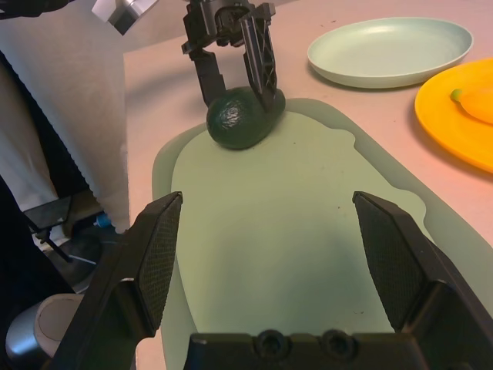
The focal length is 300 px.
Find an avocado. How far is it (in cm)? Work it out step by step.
Position in the image: (239, 122)
Endpoints: (206, 118), (278, 118)
Apparent span = 278 - 206 = 72 px
Real span ≈ 7.5 cm
Depth = focal length × real span / apparent span = 300 × 7.5 / 72 = 31.2 cm
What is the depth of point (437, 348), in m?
0.077
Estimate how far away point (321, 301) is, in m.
0.195
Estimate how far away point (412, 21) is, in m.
0.445
